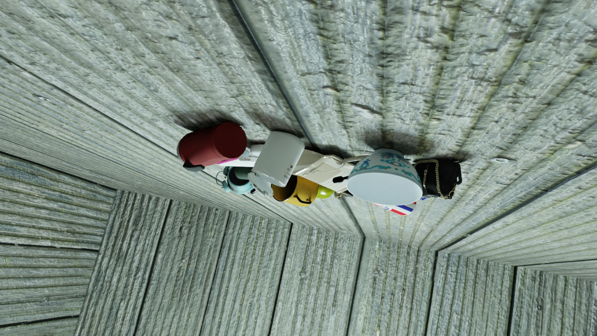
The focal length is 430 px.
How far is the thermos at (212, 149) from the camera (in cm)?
93.3
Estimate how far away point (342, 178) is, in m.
0.895
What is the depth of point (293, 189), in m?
1.131
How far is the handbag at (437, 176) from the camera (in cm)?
83.4
